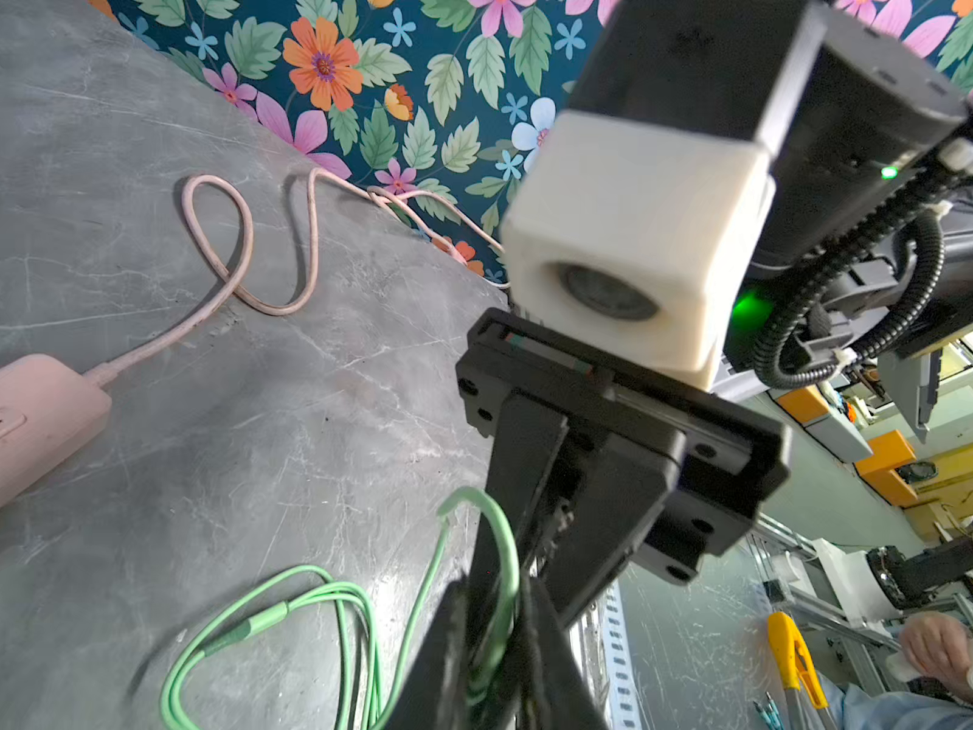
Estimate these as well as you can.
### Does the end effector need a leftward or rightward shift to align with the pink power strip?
I'd say left.

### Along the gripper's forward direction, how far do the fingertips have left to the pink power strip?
It's 10.7 centimeters.

